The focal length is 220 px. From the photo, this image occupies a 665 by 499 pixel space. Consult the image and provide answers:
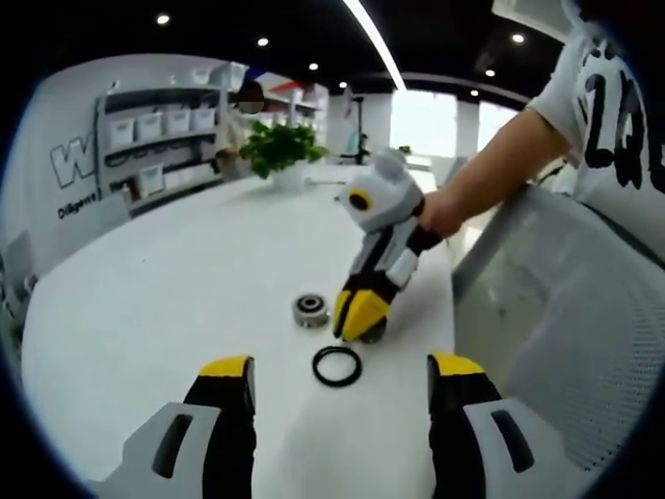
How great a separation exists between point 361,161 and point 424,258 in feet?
6.665

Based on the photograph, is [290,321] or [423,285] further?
[423,285]

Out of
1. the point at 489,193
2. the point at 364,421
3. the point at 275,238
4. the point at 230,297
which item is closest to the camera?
the point at 364,421

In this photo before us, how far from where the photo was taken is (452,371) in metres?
0.083

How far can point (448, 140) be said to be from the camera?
158.91 inches

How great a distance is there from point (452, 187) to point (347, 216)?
0.350 meters

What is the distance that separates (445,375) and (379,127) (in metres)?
5.415

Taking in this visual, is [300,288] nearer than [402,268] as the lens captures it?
No

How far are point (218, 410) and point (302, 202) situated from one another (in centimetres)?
69.3

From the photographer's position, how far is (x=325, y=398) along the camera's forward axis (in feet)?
0.525

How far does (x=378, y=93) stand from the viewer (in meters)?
4.146

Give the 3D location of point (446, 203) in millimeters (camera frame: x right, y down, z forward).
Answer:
(128, -61, 234)

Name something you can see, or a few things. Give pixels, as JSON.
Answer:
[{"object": "ring", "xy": [338, 366]}]

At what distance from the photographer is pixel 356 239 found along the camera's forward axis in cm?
44.3

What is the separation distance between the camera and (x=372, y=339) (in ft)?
0.708

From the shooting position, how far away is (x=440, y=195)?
23.9 cm

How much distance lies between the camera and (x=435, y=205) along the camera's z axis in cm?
23.3

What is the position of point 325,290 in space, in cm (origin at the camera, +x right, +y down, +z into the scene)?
(-1.6, 4.8, 29.6)
